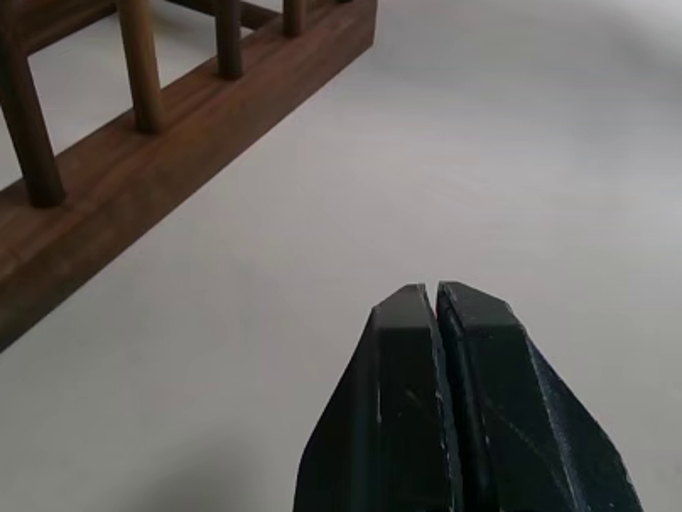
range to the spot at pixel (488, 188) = 20.7 cm
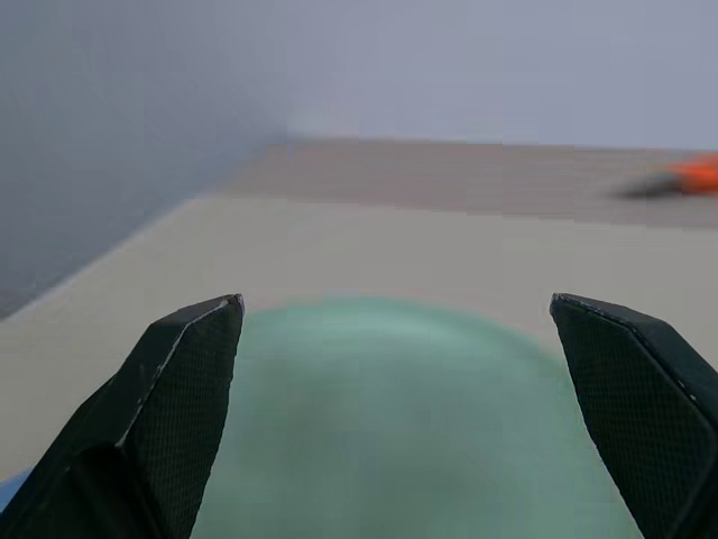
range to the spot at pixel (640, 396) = 6.9 cm
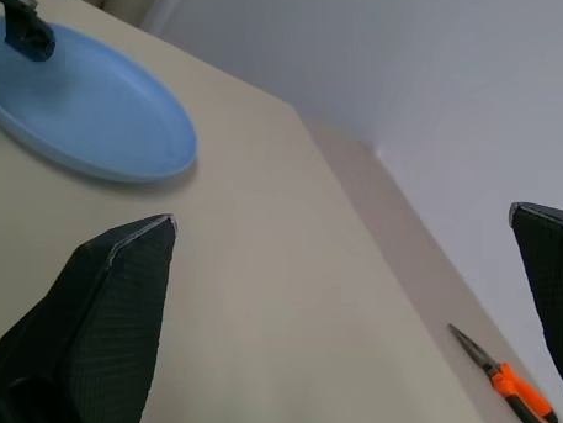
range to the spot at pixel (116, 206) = 35.3 cm
